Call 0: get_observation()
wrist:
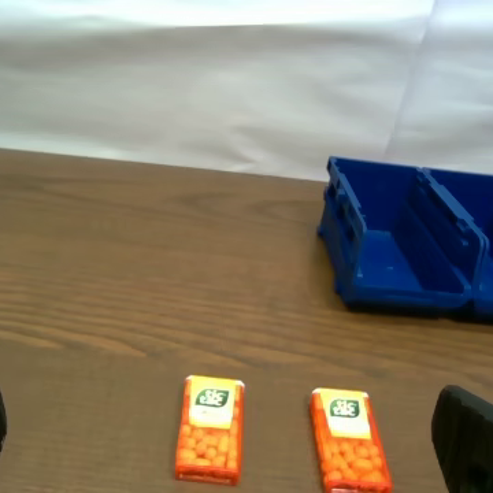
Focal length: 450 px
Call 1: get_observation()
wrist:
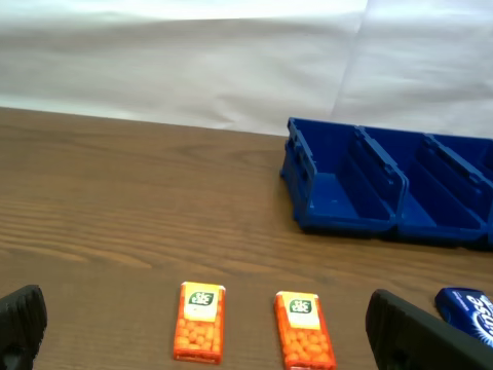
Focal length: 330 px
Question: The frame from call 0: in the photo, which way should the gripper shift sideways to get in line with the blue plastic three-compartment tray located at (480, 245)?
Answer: right

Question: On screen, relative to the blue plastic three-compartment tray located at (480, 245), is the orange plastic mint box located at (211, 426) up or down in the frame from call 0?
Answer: down

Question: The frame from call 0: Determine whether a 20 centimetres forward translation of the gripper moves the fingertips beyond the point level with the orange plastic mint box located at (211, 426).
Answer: yes

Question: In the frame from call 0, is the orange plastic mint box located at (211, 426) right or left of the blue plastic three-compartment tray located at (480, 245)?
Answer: left

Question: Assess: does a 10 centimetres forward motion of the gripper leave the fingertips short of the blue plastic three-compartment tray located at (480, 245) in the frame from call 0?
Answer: yes

